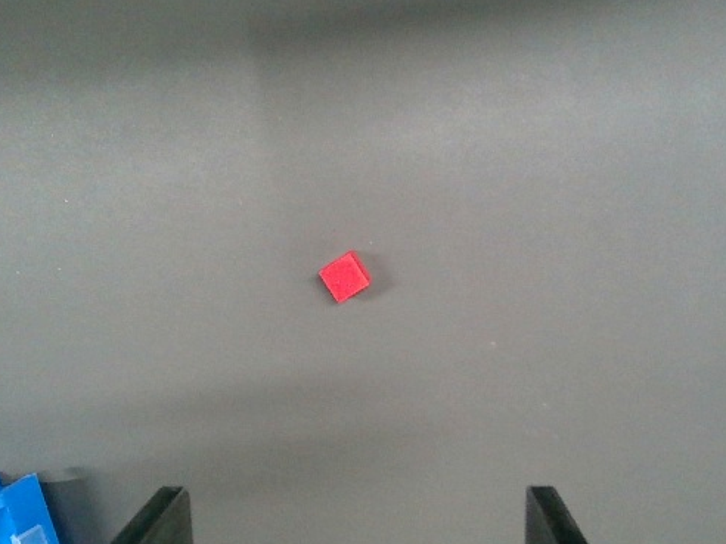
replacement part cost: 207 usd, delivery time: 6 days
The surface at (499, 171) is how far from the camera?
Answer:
The camera is separated from the surface at (499, 171) by 0.560 meters.
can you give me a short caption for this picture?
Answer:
a small red block sits on a plain grey surface, with a blue object at the corner and two dark gripper tips at the bottom.
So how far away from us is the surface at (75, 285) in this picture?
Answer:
In this image, the depth of the surface at (75, 285) is roughly 0.598 meters.
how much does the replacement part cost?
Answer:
207 usd
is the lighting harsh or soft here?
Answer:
fairly soft and a bit dim
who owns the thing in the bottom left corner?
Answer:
can't tell from the photo
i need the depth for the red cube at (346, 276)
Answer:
The estimated depth of the red cube at (346, 276) from the camera is 0.571 meters.
